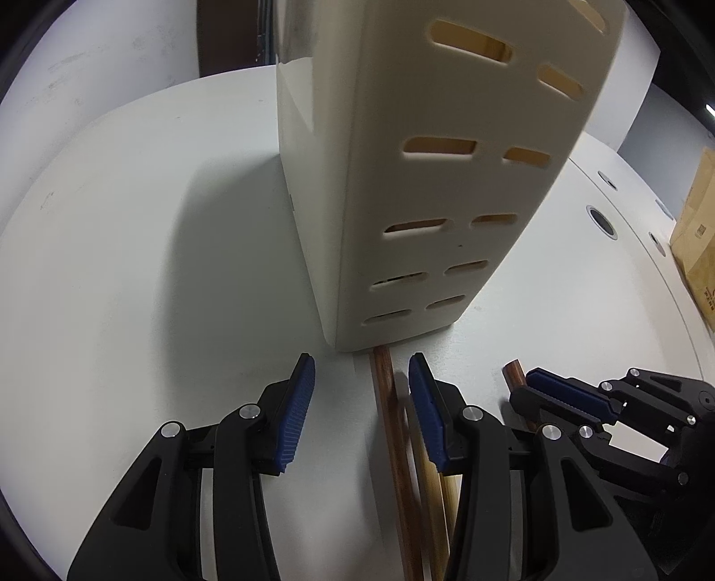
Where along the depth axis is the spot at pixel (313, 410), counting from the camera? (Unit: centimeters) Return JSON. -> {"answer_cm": 11.5}
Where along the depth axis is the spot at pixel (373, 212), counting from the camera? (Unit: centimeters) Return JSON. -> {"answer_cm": 6.1}
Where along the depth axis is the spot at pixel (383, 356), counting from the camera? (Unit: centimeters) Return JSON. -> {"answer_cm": 13.0}
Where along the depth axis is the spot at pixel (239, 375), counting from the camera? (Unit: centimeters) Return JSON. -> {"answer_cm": 11.8}
